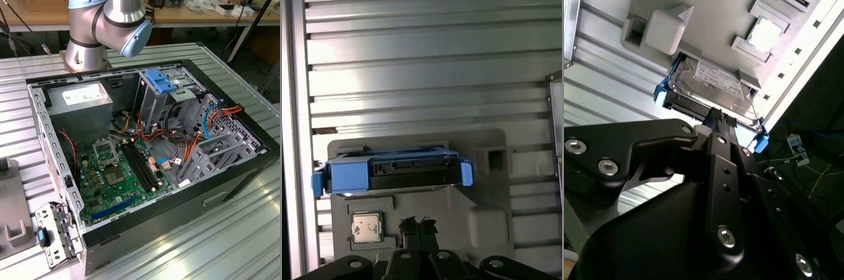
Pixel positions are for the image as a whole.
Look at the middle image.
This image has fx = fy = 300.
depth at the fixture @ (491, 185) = 36.9 centimeters
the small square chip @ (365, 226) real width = 3.6 centimeters
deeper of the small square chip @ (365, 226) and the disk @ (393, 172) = the small square chip
